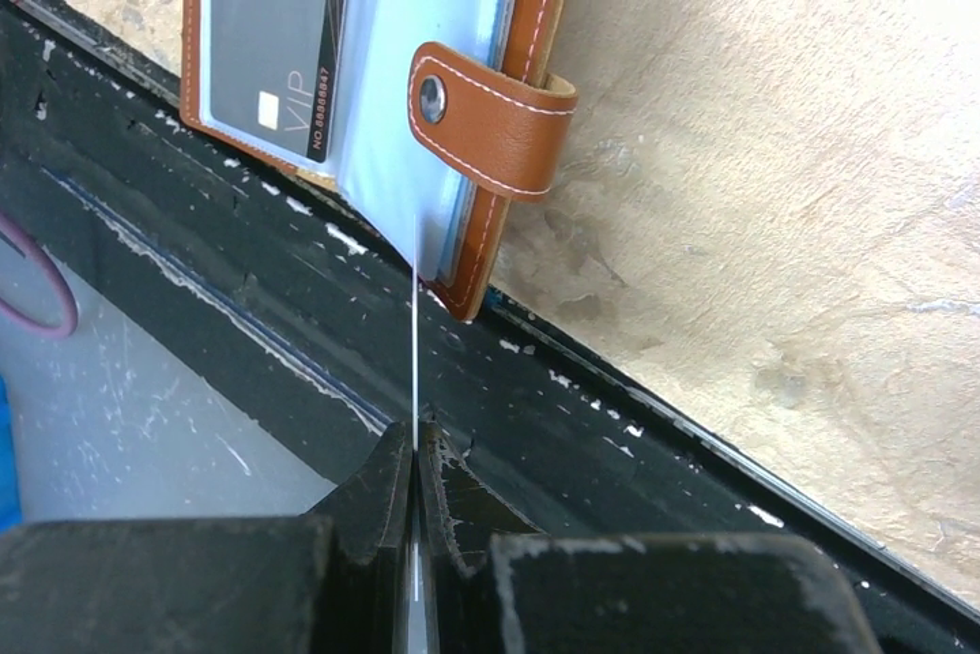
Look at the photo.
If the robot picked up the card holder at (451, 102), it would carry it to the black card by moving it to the left in the frame.
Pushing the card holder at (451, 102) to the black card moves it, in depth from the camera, farther
